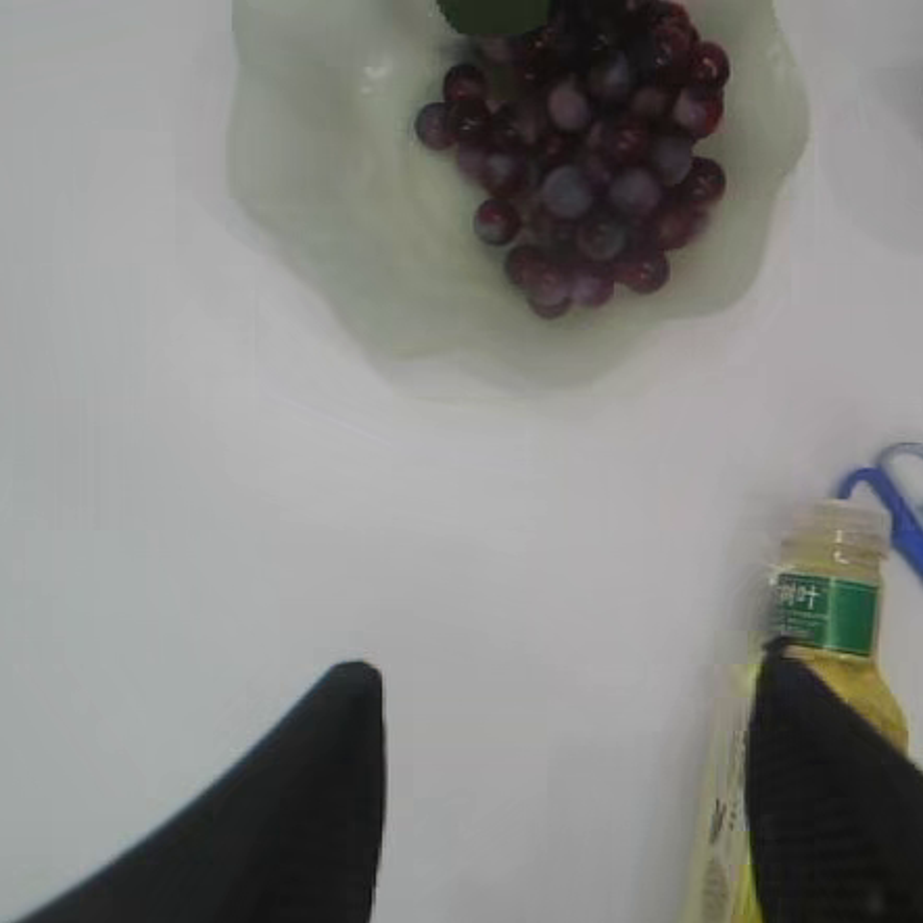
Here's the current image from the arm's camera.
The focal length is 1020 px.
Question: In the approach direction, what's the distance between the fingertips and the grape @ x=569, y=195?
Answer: roughly 28 cm

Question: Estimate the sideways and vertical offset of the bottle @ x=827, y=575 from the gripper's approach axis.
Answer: right: 10 cm, then down: 11 cm

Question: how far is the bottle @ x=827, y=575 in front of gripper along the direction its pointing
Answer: roughly 25 cm

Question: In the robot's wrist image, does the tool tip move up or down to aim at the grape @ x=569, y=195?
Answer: up

